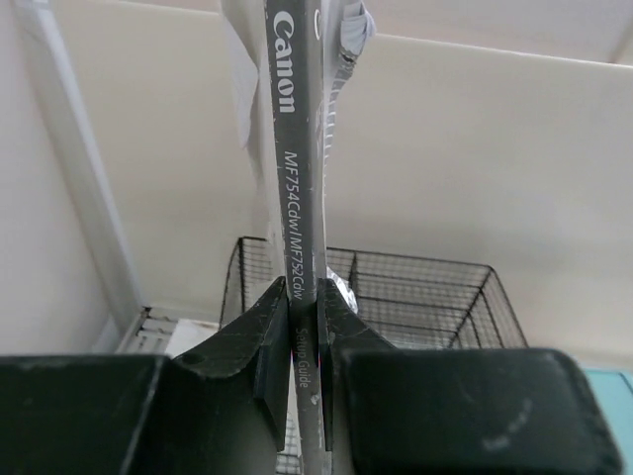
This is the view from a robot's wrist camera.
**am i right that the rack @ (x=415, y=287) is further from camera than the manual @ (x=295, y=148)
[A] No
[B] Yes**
B

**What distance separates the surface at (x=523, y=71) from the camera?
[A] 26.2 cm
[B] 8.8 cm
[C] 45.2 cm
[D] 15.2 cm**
C

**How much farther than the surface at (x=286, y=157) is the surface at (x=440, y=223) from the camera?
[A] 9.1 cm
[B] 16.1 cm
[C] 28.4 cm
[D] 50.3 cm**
D

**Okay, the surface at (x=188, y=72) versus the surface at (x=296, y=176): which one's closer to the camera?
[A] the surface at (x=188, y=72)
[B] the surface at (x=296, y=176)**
B

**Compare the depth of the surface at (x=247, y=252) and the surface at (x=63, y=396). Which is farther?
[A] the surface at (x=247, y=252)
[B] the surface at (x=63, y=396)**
A

